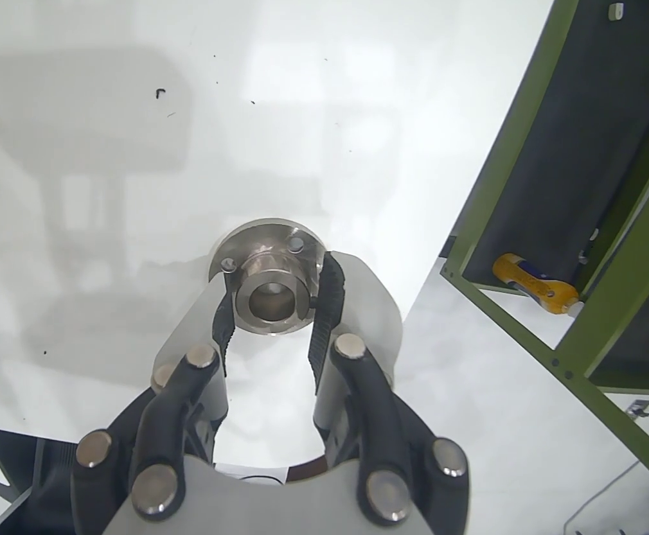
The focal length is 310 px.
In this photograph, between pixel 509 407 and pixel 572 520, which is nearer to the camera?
pixel 509 407

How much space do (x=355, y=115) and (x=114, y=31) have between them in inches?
3.47

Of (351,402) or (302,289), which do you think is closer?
(351,402)

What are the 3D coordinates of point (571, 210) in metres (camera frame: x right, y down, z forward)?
(0.554, -0.128, 0.756)

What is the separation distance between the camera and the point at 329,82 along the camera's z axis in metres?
0.114

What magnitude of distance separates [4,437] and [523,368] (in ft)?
4.842

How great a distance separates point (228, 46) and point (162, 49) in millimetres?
23

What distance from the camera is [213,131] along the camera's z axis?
0.371ft

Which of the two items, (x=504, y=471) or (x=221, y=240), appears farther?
(x=504, y=471)

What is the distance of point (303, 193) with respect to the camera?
128 mm

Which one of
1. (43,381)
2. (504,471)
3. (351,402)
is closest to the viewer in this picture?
(351,402)

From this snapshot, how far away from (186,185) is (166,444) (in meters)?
0.096

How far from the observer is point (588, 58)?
61.5cm

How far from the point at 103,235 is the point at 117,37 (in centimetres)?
7.5

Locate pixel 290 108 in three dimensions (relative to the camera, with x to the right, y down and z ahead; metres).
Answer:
(-0.013, -0.058, 0.115)

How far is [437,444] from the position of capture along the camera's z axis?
0.071 meters

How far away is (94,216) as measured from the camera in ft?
0.385

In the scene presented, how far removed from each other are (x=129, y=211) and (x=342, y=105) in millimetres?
95

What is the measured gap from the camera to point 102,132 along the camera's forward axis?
0.106 meters

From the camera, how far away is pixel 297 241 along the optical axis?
130 mm

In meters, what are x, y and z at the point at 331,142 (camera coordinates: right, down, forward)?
(0.002, -0.048, 0.122)

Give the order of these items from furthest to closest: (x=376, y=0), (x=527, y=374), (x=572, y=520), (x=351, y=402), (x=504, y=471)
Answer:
(x=572, y=520)
(x=504, y=471)
(x=527, y=374)
(x=376, y=0)
(x=351, y=402)

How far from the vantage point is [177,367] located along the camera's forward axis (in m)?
0.078
